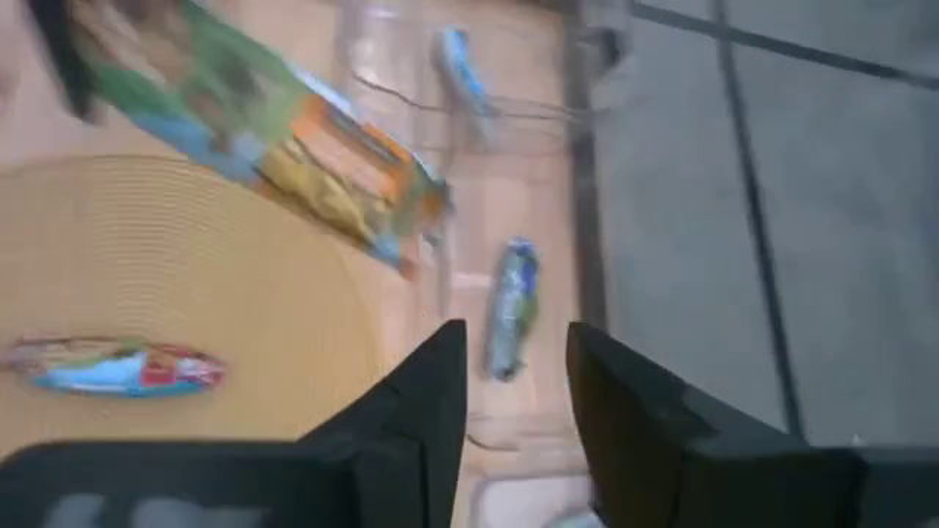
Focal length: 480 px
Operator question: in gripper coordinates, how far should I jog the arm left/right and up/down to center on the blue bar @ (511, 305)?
2.4 cm right; 12.0 cm down.
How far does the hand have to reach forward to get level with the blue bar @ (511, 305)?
~26.7 cm.
